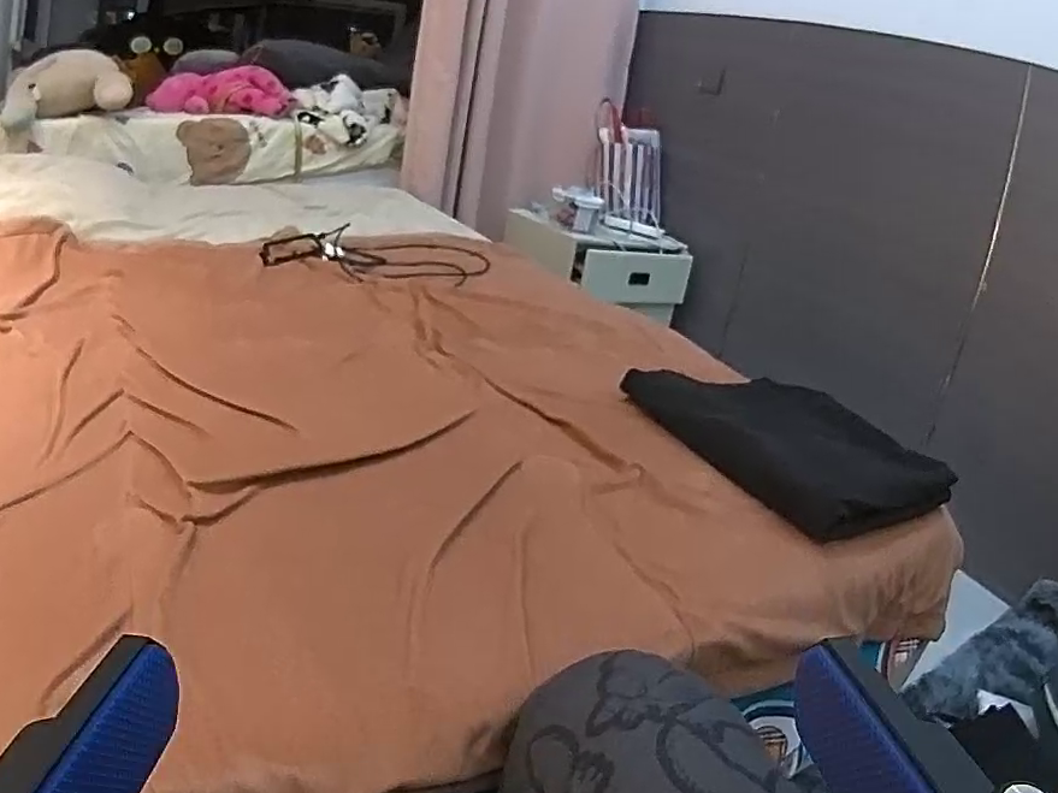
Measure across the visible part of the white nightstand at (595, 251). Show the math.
Actual size ≈ 55.0 cm
Edge pixels: (509, 216), (685, 288)
Apparent size = √((685 - 509)² + (288 - 216)²) = 190 px
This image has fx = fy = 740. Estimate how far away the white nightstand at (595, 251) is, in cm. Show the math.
Depth = focal length · actual size / apparent size = 740 · 55.0 / 190 = 214.2 cm
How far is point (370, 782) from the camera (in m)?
0.354
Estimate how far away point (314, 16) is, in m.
2.373
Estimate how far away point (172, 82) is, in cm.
182.9
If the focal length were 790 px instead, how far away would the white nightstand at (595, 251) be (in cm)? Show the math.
Depth = focal length · actual size / apparent size = 790 · 55.0 / 190 = 228.7 cm
